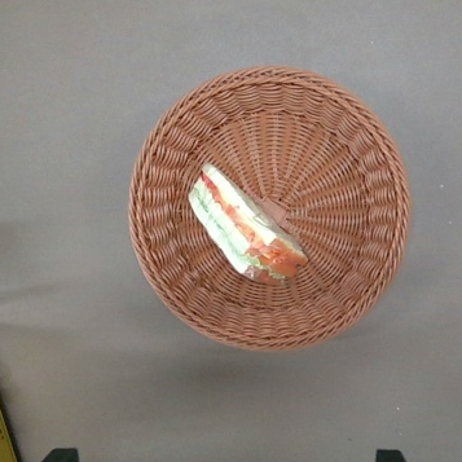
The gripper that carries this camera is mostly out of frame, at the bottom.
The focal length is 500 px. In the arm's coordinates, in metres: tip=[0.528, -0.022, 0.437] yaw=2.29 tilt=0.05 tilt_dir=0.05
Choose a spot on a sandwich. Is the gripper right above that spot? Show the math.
Sandwich: at (243, 227)
Where the gripper would land: (268, 264)
Error right in the picture ~ -0.020 m
Error up in the picture ~ 0.052 m
Picture right, in the arm's axes = (cos(yaw), sin(yaw)) = (cos(2.29), sin(2.29)) = (-0.659, 0.752)
Picture up, in the arm's axes = (-sin(yaw), cos(yaw)) = (-0.752, -0.659)
Move = error right * picture right + error up * picture up = -0.020 * (-0.659, 0.752) + 0.052 * (-0.752, -0.659) = (-0.026, -0.049) m
New position = tip + move = (0.528, -0.022) + (-0.026, -0.049) = (0.502, -0.071) m
Distance to move = sqrt((-0.026)**2 + (-0.049)**2) = 0.055 m
Lined up (within 0.02 m)? 0.055 >= 0.02, so no
